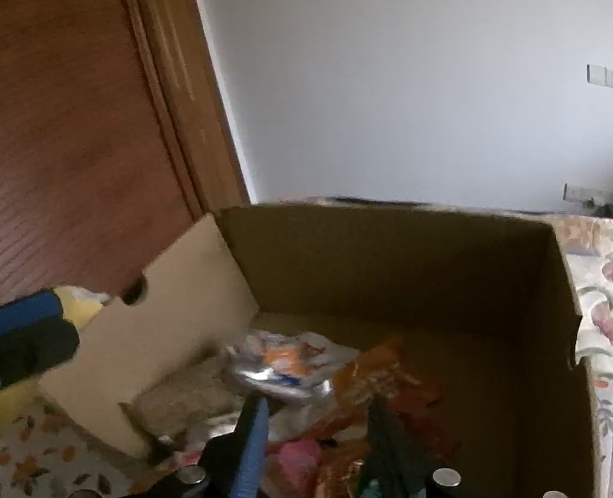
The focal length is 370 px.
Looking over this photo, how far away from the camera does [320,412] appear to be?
258 mm

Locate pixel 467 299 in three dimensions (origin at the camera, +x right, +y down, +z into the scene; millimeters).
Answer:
(135, 39, 290)

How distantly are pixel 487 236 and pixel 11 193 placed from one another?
851 millimetres

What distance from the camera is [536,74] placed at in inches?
51.13

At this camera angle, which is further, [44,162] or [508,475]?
[44,162]

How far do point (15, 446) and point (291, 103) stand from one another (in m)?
1.925

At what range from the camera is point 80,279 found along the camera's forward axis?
0.782 meters

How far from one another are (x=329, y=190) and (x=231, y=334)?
5.949ft

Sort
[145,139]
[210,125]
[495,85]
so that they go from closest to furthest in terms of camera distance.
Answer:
[145,139]
[495,85]
[210,125]

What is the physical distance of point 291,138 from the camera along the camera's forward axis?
2021mm

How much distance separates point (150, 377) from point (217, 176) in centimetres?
185.3

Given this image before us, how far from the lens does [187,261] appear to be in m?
0.324

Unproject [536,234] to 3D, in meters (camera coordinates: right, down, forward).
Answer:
(0.169, -0.017, 0.237)

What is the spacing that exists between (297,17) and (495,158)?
119.1 centimetres

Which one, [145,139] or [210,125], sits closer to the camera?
[145,139]

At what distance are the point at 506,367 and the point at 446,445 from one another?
9.6 cm

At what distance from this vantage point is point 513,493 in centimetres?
17.6

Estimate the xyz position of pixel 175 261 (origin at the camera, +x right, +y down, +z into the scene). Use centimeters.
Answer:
(-11.5, 0.9, 31.1)

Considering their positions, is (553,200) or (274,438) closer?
(274,438)

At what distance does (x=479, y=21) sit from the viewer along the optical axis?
50.81 inches

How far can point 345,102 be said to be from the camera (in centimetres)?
178.5

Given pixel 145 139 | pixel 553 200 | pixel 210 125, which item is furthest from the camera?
pixel 210 125

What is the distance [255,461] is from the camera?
8.4 centimetres
